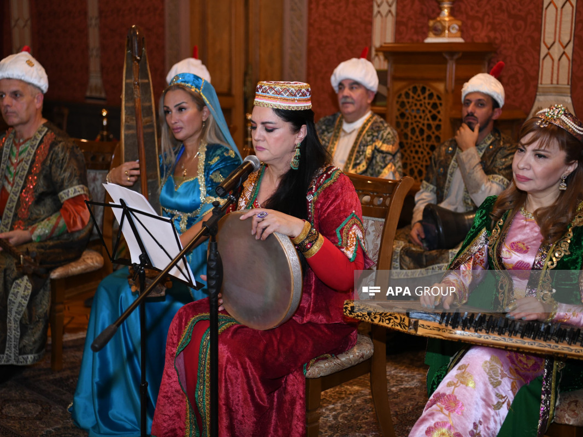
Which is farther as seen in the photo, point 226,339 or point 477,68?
point 477,68

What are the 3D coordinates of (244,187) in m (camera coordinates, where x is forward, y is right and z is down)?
(2.67, -0.20, -0.13)

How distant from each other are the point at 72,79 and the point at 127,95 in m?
7.36

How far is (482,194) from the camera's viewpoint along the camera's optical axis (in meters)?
3.60

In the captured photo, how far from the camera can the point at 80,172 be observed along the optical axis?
3.53 meters

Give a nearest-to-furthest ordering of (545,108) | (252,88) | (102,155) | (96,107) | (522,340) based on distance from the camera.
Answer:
(522,340) < (545,108) < (102,155) < (252,88) < (96,107)

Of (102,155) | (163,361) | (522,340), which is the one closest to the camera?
(522,340)

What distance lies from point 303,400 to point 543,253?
979 millimetres

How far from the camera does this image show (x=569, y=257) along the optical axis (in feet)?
7.07

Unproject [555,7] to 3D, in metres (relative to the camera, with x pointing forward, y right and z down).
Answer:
(4.69, 1.94, -1.55)

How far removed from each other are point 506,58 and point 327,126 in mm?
1558

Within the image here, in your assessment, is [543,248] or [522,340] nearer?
[522,340]

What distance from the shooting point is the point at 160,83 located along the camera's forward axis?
8.36 metres

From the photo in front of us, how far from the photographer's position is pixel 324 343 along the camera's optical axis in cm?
233

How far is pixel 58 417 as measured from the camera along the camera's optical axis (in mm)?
3027

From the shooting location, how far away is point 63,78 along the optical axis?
9.77 meters

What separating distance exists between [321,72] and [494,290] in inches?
178

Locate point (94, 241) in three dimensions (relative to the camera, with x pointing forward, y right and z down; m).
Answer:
(4.05, -1.25, 0.15)

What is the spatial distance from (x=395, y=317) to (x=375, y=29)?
4.55 m

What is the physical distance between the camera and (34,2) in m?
9.82

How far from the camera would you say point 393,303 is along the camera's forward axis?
201 cm

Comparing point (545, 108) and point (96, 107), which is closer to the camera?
point (545, 108)

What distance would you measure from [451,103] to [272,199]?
2592mm
